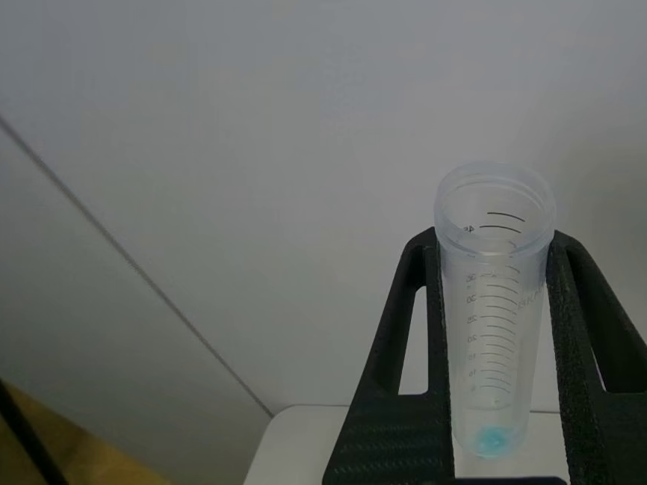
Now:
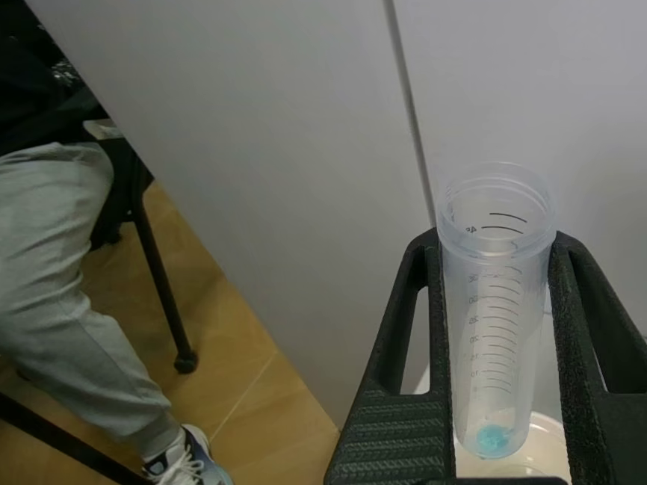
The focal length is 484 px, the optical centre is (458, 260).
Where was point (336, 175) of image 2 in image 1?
[136, 340]
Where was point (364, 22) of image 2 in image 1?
[100, 246]
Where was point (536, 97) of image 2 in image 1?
[248, 279]
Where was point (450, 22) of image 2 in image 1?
[163, 242]
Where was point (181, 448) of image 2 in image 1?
out of view
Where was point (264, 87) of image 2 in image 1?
[44, 287]
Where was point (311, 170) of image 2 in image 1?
[114, 338]
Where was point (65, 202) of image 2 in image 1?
out of view
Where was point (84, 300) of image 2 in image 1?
out of view
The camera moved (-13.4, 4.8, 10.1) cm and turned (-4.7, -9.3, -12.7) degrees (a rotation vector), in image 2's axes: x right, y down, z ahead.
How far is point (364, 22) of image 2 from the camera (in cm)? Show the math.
In image 1: (100, 246)
Lens distortion: small
With the camera's turn undone = (100, 246) rotated by (4.7, 9.3, 12.7) degrees = (220, 146)
Disparity in x = 220 − 364 = -144 px
Pixels from centre = 220 − 458 = -238 px
Depth = (focal length × move right − pixels from centre × move ahead) / disparity = (484 × (-13.4) − (-238) × 10.1) / (-144) = (-6485.6 − (-2403.8)) / (-144) = -4081.8 / (-144) = 28.3 cm
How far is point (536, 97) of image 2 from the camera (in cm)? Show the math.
In image 1: (248, 279)
Lens distortion: small
With the camera's turn undone = (248, 279) rotated by (4.7, 9.3, 12.7) degrees = (340, 204)
Disparity in x = 340 − 536 = -196 px
Pixels from centre = 340 − 458 = -118 px
Depth = (focal length × move right − pixels from centre × move ahead) / disparity = (484 × (-13.4) − (-118) × 10.1) / (-196) = (-6485.6 − (-1191.8)) / (-196) = -5293.8 / (-196) = 27.0 cm
